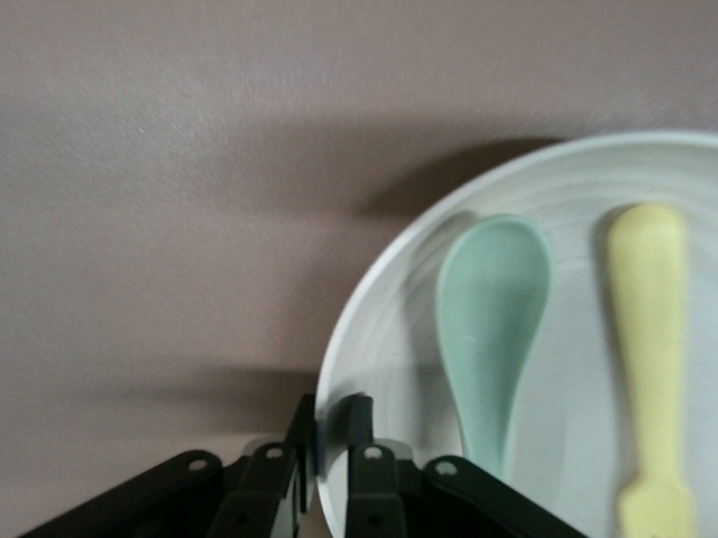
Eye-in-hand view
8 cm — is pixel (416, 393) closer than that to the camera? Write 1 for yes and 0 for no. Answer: 0
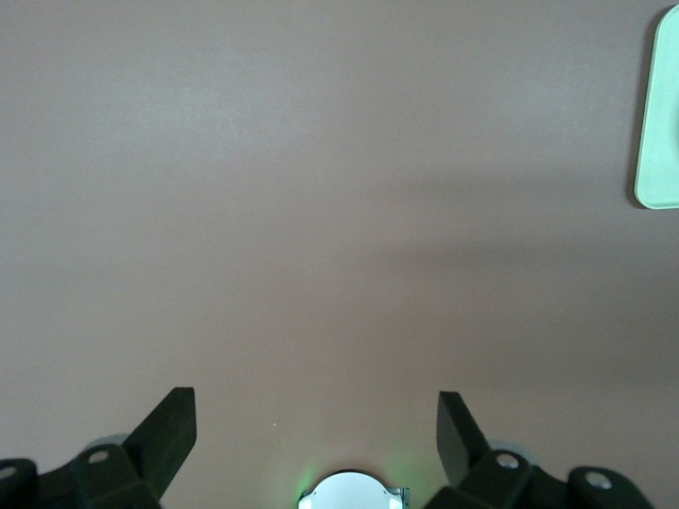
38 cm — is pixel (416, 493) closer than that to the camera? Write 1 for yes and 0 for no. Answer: 0
